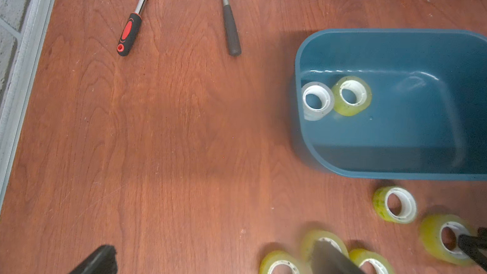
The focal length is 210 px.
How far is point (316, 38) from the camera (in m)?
0.254
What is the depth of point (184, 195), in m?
0.273
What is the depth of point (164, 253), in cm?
25.6
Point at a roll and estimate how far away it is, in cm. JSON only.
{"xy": [350, 83], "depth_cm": 28.4}
